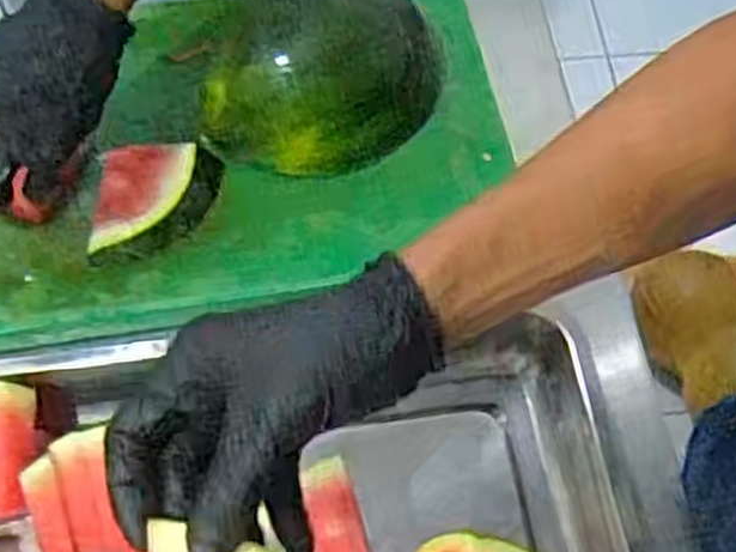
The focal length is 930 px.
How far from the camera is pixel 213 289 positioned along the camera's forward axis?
633mm

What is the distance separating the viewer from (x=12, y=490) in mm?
544

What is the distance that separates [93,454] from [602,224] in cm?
31.7

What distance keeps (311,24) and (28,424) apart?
319mm

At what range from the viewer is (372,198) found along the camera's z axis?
67.1cm

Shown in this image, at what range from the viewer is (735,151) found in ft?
1.32

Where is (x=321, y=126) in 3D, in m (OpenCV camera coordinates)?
(-0.033, -0.106, 0.664)

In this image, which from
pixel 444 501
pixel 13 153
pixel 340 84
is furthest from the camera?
pixel 340 84

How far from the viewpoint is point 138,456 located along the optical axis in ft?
1.24

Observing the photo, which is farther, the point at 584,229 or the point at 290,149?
the point at 290,149

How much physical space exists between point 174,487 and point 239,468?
4.1 centimetres

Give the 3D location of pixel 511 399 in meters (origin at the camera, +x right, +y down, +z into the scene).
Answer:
(0.093, 0.079, 0.602)

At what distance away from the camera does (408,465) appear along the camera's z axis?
1.933 ft

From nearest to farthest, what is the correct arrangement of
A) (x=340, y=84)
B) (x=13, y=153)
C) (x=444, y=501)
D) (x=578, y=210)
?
(x=578, y=210) < (x=13, y=153) < (x=444, y=501) < (x=340, y=84)

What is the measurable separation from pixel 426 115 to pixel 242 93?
14.2 cm

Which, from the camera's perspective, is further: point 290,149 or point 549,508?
point 290,149

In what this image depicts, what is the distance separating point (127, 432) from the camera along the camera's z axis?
1.240 ft

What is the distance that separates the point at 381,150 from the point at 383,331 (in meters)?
0.34

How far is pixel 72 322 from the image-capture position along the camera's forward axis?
2.054 feet

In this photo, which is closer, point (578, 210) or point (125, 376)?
point (578, 210)

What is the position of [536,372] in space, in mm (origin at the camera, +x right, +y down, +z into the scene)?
(106, 61, 587)

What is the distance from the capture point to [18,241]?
26.24 inches

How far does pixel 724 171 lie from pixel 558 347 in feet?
0.67
